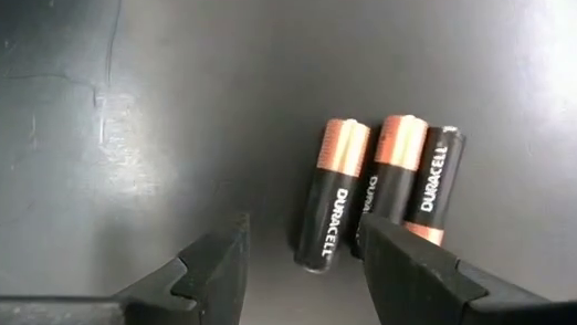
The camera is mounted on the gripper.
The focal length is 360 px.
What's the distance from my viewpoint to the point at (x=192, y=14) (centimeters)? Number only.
11.9
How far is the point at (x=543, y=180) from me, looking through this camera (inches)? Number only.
5.6
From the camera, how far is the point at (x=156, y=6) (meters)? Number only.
0.117
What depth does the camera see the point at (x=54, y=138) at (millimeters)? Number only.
112
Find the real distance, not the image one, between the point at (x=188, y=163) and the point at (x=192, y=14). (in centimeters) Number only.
5.0
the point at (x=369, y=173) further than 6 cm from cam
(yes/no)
yes
